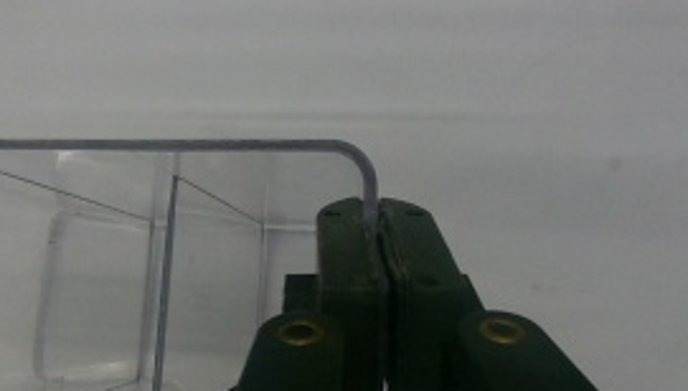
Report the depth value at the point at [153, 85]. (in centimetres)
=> 22.0 centimetres
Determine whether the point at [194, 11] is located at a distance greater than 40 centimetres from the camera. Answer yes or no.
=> no
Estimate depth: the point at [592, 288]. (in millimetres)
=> 184 millimetres
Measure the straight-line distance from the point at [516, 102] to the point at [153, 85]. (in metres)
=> 0.140 metres
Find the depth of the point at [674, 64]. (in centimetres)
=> 19.9 centimetres
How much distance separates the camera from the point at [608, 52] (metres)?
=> 0.203 metres
